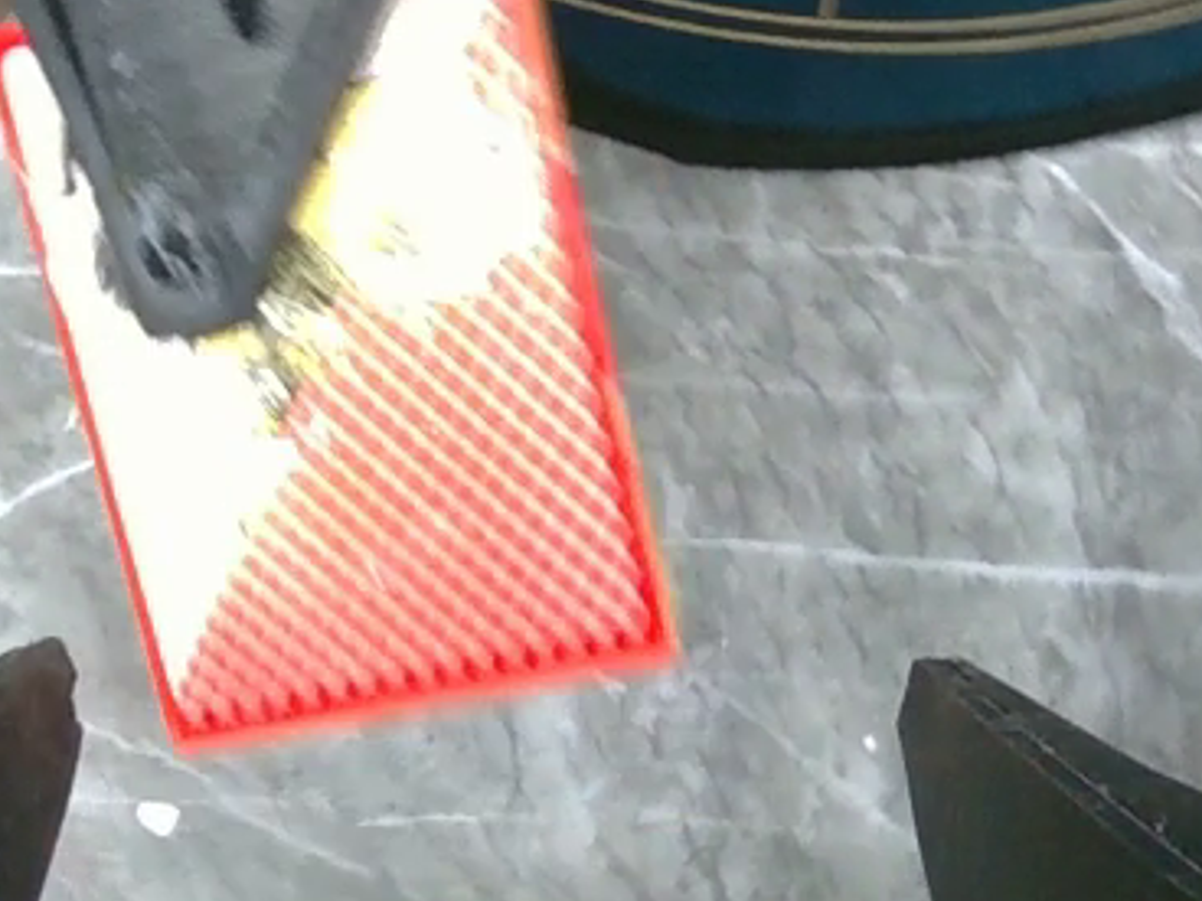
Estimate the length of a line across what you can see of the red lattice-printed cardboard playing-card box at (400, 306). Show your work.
Real span ≈ 6.3 cm
Edge pixels: (72, 374), (590, 267)
Apparent span = √((590 − 72)² + (374 − 267)²) = 529 px
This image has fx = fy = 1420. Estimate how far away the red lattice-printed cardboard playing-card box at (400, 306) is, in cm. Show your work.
Depth = focal length × real span ÷ apparent span = 1420 × 6.3 ÷ 529 = 16.9 cm
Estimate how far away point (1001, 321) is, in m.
0.342
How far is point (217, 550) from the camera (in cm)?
17.1
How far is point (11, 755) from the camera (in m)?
0.131
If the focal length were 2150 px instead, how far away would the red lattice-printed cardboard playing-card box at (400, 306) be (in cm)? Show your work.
Depth = focal length × real span ÷ apparent span = 2150 × 6.3 ÷ 529 = 25.6 cm
